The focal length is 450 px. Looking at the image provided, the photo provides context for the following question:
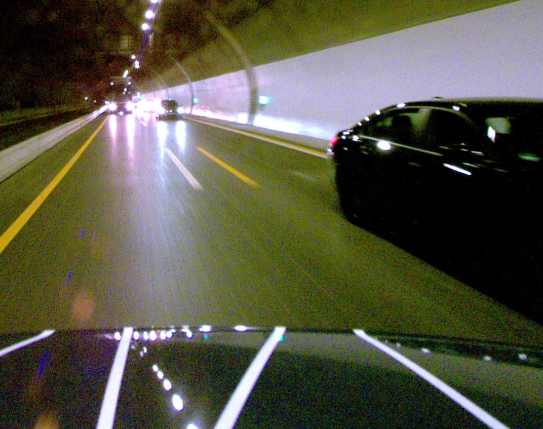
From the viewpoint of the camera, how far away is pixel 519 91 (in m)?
9.24

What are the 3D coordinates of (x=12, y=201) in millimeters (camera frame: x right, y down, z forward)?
(-4175, -53, 6728)

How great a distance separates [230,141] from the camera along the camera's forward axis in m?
16.5

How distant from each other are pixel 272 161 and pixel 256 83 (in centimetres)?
1264

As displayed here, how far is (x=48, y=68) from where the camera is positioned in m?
43.6

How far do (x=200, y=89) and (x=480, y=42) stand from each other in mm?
31576

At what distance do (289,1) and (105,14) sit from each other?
1999cm

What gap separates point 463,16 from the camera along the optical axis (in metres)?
9.56

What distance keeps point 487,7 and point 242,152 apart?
21.8 feet

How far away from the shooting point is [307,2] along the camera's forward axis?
13838mm

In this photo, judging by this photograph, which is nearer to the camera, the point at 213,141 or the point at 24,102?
the point at 213,141

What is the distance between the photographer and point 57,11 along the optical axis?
2537 cm

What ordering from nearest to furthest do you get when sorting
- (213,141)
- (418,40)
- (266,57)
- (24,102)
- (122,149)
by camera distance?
(418,40) → (122,149) → (213,141) → (266,57) → (24,102)

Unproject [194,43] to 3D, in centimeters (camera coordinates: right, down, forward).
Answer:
(-497, -1143, 2939)

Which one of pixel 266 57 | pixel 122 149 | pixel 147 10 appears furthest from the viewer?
pixel 147 10

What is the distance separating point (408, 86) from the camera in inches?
472

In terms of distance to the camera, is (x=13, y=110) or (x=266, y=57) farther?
(x=13, y=110)

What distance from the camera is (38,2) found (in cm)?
2158

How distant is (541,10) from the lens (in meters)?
8.19

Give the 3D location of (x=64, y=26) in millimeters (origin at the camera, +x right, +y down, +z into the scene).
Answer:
(-15831, -14309, 30973)

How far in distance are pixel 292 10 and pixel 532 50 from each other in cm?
817

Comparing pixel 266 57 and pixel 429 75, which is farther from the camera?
pixel 266 57

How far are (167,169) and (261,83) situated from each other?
44.9 feet
